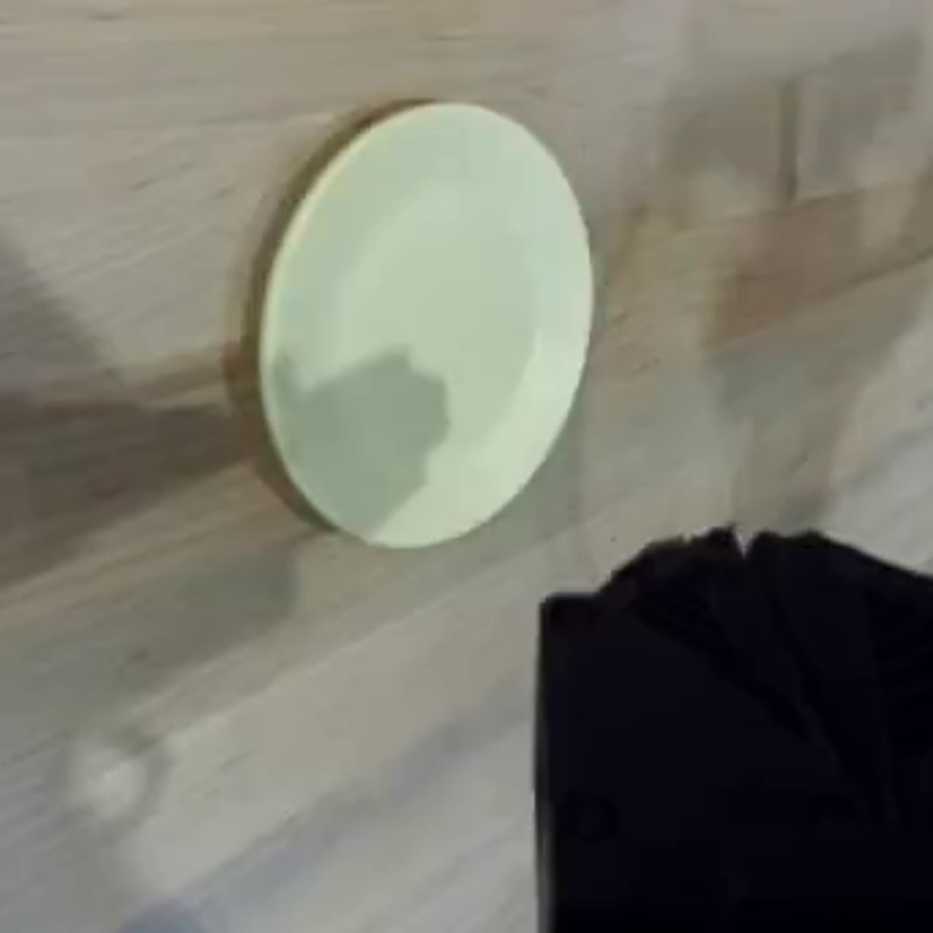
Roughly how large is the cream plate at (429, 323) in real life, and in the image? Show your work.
True size ≈ 11.4 cm
Edges: (366, 541), (475, 104)
Size in the image = sqrt((475 - 366)^2 + (541 - 104)^2) = 450 px
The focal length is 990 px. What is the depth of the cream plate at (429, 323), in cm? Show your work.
Distance from the camera = focal length * true size / size in the image = 990 * 11.4 / 450 = 25.1 cm
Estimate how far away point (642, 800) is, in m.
0.129
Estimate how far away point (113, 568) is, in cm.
21.5
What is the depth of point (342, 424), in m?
0.249
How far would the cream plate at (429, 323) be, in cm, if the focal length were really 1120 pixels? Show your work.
Distance from the camera = focal length * true size / size in the image = 1120 * 11.4 / 450 = 28.4 cm
